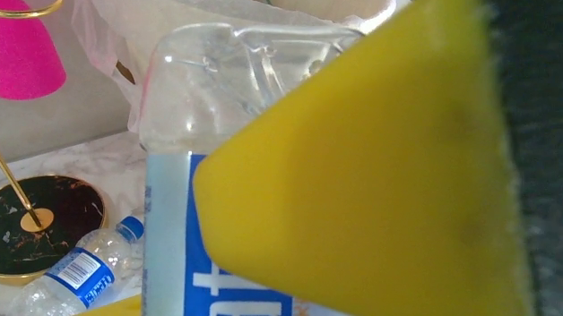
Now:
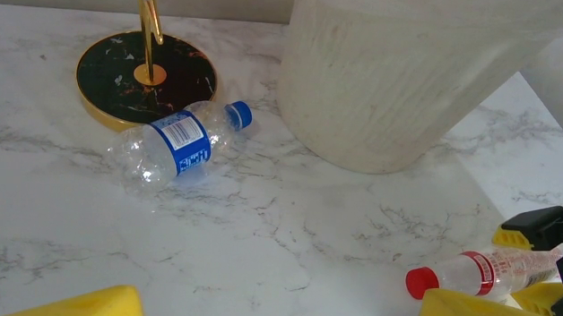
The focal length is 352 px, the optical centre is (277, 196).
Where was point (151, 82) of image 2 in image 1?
[39, 228]
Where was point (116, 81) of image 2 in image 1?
[5, 238]
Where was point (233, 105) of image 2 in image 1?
[122, 222]
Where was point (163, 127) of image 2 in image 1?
[59, 272]
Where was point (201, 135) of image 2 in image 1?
[98, 265]
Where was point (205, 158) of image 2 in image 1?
[110, 281]
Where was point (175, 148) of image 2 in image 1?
[75, 287]
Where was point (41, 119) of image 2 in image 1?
out of view
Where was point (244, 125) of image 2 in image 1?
[138, 236]
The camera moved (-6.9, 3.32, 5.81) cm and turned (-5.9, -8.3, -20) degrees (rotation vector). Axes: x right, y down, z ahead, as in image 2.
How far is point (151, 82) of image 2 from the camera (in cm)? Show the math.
Same point in image 1: (39, 228)
Lens distortion: small
Without the rotation = (39, 228) rotated by (5.9, 8.3, 20) degrees = (114, 122)
Shift in y = 122 - 82 = 40 px
Pixels from centre = 122 - 196 = -74 px
Depth = (focal length · move down - pixels from centre · move ahead) / shift = (352 · 3.32 - (-74) · 5.81) / 40 = (1168.64 - (-429.94)) / 40 = 1598.58 / 40 = 40.0 cm
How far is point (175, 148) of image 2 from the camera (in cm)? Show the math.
Same point in image 1: (75, 287)
Lens distortion: small
Without the rotation = (75, 287) rotated by (5.9, 8.3, 20) degrees = (128, 185)
Shift in x = 128 - 175 = -47 px
Pixels from centre = 128 - 277 = -149 px
Depth = (focal length · move right - pixels from centre · move ahead) / shift = (352 · (-6.9) - (-149) · 5.81) / (-47) = (-2428.8 - (-865.69)) / (-47) = -1563.11 / (-47) = 33.3 cm
